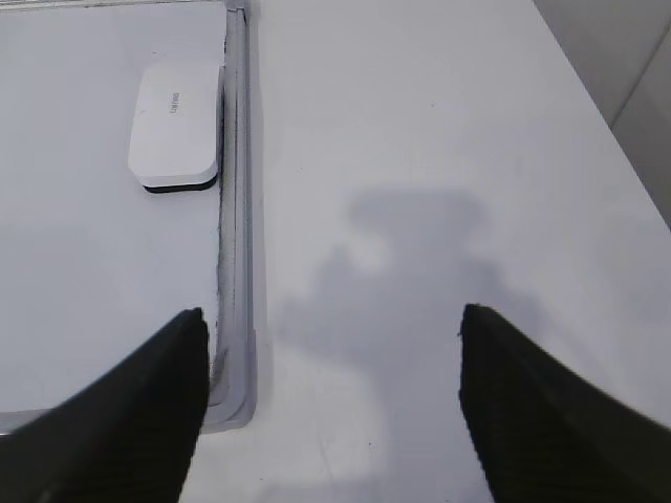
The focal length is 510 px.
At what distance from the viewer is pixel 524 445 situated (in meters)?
0.087

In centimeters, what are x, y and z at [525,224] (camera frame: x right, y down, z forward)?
(13.9, -0.6, 38.2)

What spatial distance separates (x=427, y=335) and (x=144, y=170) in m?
0.226

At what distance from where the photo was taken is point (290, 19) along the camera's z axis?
0.527 m

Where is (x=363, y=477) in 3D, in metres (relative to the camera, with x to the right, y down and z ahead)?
(0.014, 0.134, 0.283)

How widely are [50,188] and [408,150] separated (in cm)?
27.9

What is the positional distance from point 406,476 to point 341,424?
1.75 inches

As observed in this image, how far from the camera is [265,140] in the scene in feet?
1.403

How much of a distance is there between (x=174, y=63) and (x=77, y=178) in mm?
124

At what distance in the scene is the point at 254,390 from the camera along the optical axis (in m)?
0.306

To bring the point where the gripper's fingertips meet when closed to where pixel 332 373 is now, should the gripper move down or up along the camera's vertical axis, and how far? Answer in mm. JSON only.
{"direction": "down", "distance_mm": 61}

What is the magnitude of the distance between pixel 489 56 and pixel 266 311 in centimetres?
33.3

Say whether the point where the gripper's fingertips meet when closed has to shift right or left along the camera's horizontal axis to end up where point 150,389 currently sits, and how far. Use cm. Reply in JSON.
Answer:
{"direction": "left", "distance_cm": 3.0}

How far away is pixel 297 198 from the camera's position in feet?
1.289

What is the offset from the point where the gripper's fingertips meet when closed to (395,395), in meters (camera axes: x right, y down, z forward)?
(0.036, 0.072, 0.187)

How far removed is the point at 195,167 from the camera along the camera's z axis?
368 mm

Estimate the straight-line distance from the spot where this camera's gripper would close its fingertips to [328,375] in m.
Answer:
0.203

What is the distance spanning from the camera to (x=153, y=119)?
1.281 feet

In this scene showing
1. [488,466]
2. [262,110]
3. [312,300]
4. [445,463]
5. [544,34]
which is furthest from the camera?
[544,34]

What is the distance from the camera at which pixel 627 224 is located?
38.2 cm

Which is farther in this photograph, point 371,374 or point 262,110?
point 262,110

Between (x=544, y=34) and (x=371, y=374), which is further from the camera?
(x=544, y=34)

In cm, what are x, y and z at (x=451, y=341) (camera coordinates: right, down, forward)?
(7.2, 6.9, 32.8)

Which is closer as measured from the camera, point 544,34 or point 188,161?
point 188,161

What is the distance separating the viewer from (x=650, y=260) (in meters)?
0.364

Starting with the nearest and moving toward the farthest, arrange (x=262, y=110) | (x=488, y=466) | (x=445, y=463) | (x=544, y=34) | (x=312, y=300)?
1. (x=488, y=466)
2. (x=445, y=463)
3. (x=312, y=300)
4. (x=262, y=110)
5. (x=544, y=34)

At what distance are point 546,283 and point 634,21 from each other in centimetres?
37.0
